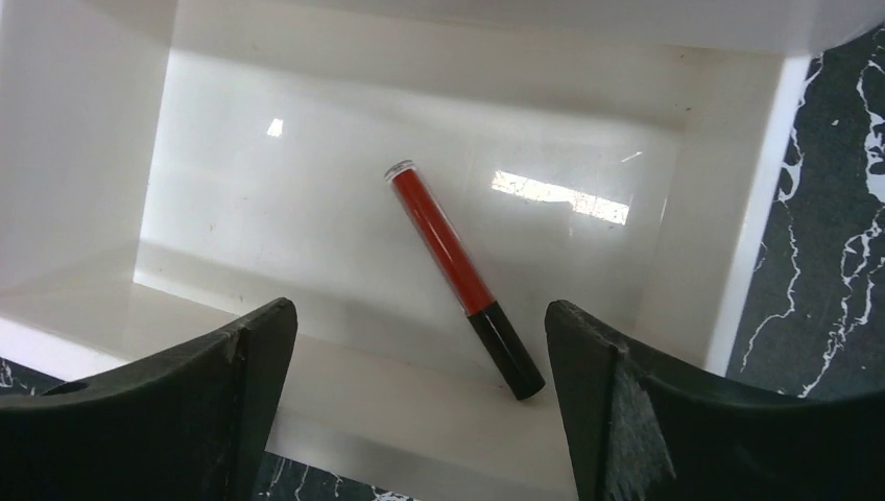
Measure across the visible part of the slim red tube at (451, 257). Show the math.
Real span: about 10.8 cm
Edges: (395, 164), (533, 395)
Apparent span = sqrt((533 - 395)^2 + (395 - 164)^2) = 269 px
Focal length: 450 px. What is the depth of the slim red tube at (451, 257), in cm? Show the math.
Distance = focal length * real span / apparent span = 450 * 10.8 / 269 = 18.1 cm
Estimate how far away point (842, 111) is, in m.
0.234
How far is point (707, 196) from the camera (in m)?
0.143
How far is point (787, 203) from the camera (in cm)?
23.9
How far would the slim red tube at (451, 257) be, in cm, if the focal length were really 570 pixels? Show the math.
Distance = focal length * real span / apparent span = 570 * 10.8 / 269 = 22.9 cm
